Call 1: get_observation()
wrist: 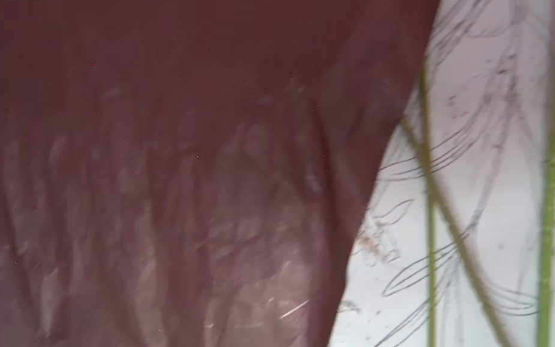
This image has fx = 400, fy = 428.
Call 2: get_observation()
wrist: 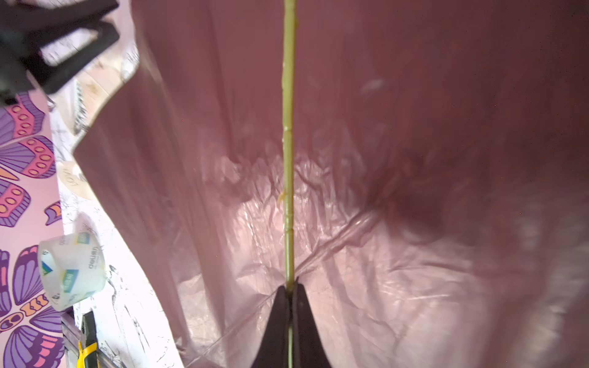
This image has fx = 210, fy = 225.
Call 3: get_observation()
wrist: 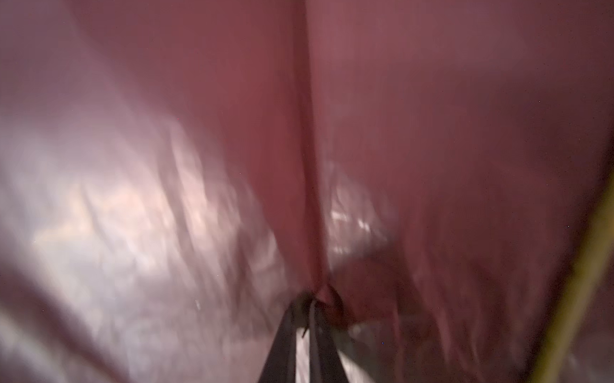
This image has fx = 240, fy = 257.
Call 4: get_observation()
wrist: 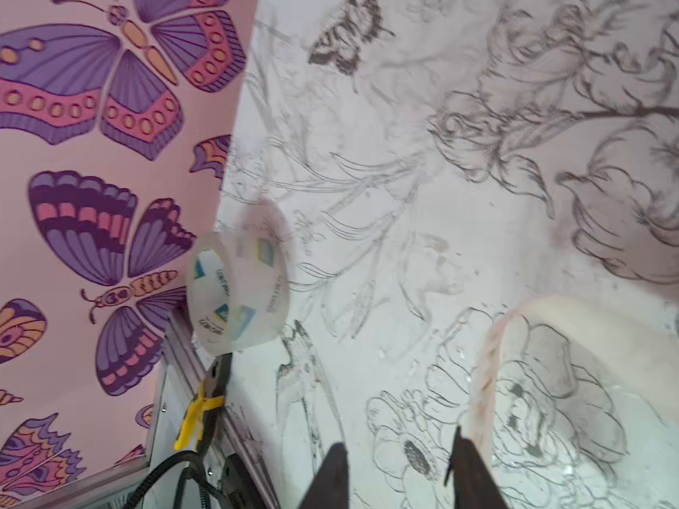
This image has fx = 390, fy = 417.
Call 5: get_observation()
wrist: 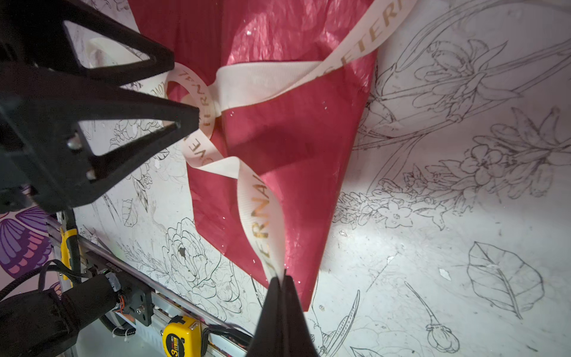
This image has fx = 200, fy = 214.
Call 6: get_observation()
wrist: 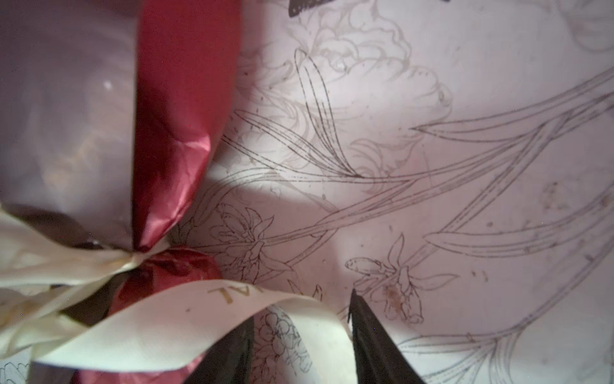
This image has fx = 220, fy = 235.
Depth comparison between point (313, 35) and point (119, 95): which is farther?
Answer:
Point (313, 35)
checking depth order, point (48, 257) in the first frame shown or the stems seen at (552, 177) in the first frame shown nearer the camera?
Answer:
The stems seen at (552, 177) in the first frame shown
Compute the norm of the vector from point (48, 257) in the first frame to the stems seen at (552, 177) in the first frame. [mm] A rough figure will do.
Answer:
Around 257 mm
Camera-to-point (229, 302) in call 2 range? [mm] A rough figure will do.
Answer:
Around 205 mm
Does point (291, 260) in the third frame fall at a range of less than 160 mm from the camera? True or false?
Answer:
True
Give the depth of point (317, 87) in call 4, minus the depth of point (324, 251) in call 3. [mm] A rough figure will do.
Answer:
212 mm
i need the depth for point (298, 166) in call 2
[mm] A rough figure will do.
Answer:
Around 155 mm
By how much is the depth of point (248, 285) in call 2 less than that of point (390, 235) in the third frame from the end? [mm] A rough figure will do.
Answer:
70 mm
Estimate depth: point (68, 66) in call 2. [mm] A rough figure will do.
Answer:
Around 176 mm
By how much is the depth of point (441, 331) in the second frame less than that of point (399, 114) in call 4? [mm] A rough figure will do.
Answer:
125 mm
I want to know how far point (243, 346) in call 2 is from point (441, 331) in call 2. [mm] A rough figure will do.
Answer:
Around 171 mm
